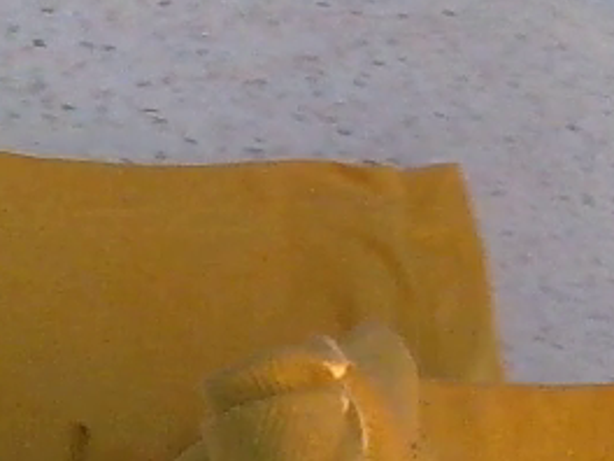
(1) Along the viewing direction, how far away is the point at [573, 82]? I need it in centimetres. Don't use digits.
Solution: Thirty-nine centimetres
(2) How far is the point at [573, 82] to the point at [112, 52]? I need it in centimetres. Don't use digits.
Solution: Twenty-one centimetres
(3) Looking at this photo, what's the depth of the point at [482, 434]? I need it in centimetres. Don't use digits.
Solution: Fourteen centimetres
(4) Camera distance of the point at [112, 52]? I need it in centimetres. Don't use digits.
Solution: Twenty-six centimetres
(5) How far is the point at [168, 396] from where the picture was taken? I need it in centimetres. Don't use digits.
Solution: Twenty-three centimetres
